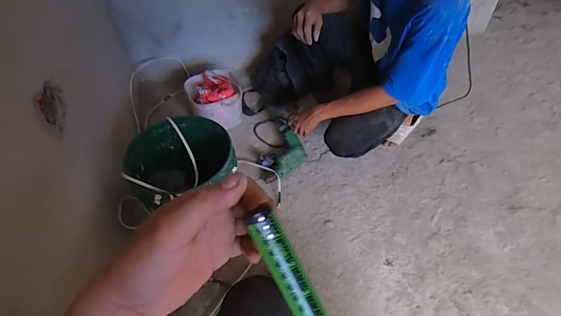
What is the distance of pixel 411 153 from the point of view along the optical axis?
1.33 m

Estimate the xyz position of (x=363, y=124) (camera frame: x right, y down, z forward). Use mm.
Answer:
(268, -109, 1073)

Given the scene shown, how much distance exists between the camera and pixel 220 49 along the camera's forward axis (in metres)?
1.62

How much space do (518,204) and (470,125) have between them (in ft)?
1.41

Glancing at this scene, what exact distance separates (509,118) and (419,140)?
45.5 cm

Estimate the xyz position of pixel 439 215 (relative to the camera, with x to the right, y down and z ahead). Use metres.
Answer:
(0.540, 0.195, 1.127)

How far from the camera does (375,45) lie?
3.611ft

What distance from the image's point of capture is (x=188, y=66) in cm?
160.6

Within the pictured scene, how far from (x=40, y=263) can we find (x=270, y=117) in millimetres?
1031

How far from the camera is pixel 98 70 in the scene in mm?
1026

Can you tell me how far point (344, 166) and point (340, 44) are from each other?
0.47 metres

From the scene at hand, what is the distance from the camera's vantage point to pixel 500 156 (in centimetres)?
133.9

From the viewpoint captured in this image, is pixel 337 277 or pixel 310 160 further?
pixel 310 160

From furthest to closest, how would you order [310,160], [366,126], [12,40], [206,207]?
[310,160], [366,126], [12,40], [206,207]

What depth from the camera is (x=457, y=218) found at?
1110 mm

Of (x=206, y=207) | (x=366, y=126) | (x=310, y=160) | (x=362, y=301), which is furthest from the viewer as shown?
(x=310, y=160)

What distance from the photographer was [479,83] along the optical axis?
164.8 cm

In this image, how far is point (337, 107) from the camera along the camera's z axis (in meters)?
1.11

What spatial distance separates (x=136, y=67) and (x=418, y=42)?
116.1 cm

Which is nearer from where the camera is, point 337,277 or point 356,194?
point 337,277

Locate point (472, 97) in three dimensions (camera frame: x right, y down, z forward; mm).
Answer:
(910, -287, 1571)

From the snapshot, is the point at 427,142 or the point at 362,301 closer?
the point at 362,301

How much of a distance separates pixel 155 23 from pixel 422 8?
1.13 meters
